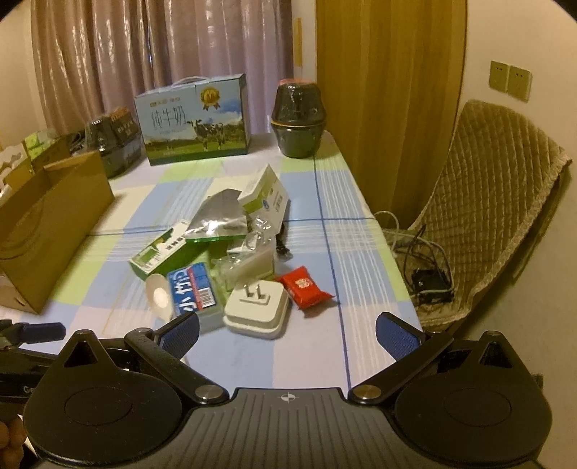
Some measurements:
Can you estimate how far the plug adapter at (x=258, y=307) is from the milk gift box at (x=195, y=119) in centimetres? Just the number. Answer: 51.4
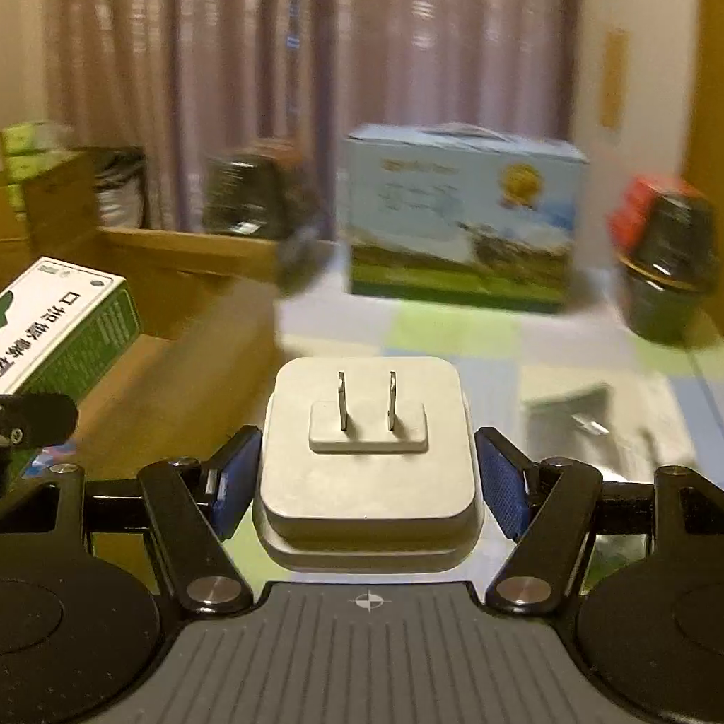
Can you estimate how far the white plug adapter at (x=367, y=466) is from the cardboard box at (x=187, y=346) in centimetres? Just the number. Answer: 25.1
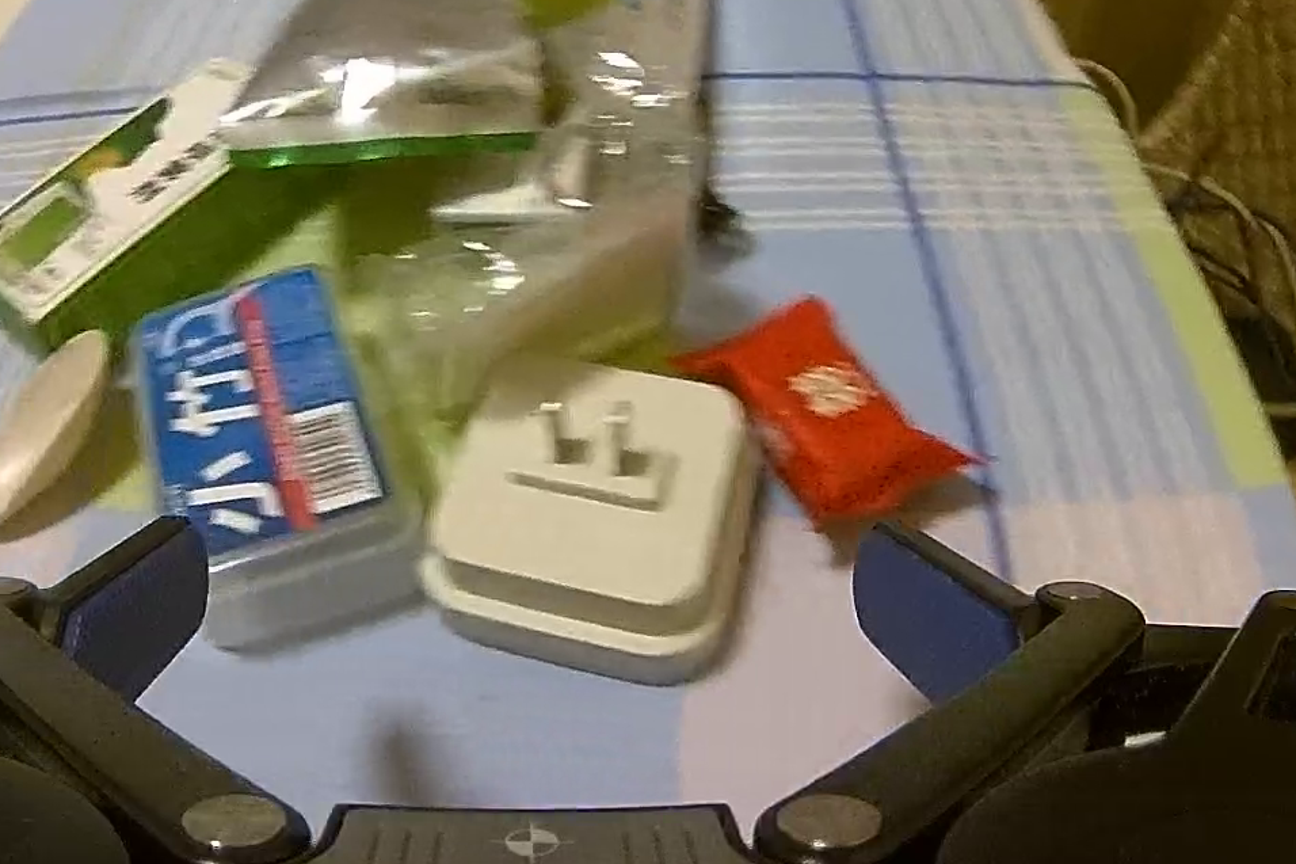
Can you estimate how far the white plug adapter at (x=595, y=522) is from the red snack packet at (x=826, y=427) in centimetres? Just the number. Answer: 5.7
